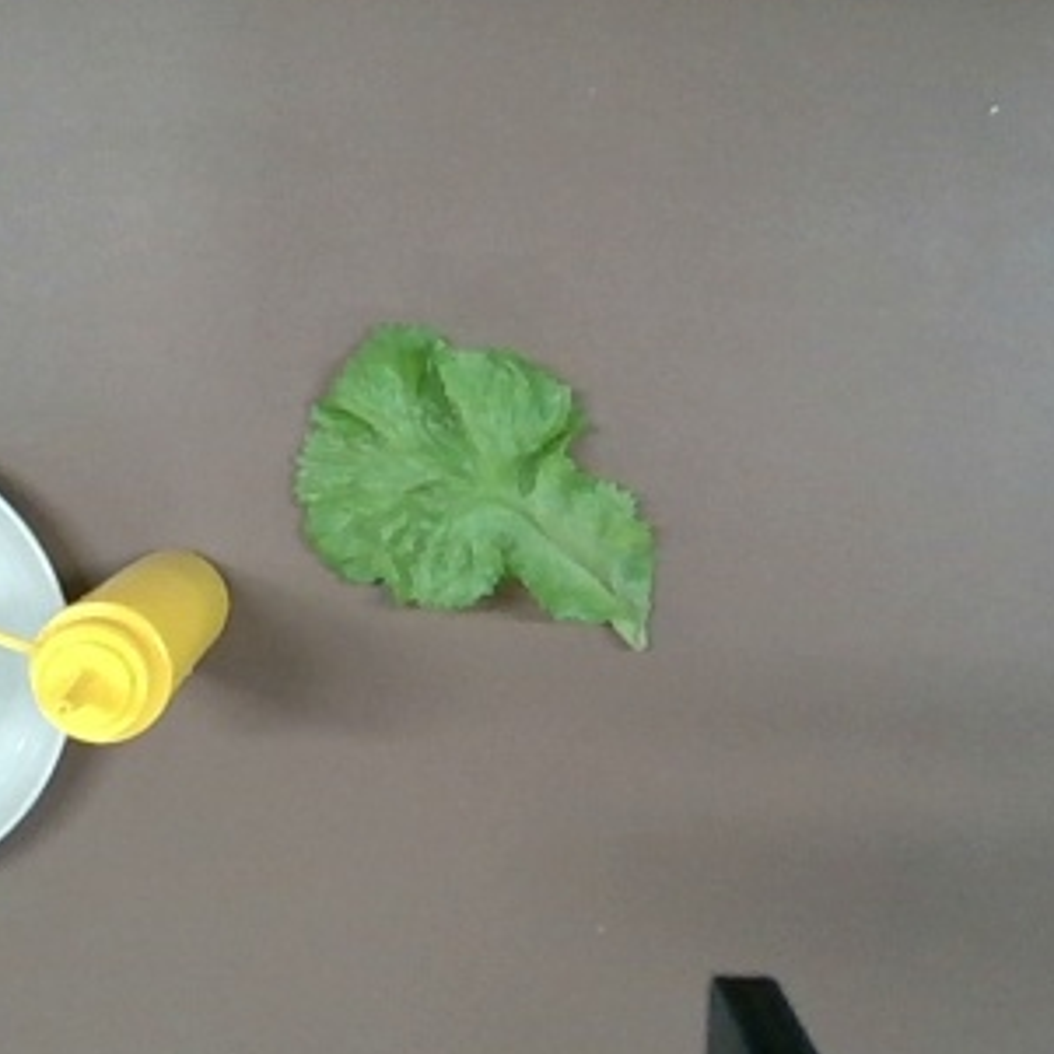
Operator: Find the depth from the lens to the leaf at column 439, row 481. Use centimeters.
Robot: That's 56 cm.
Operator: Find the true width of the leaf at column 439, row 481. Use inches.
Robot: Around 6 in across.
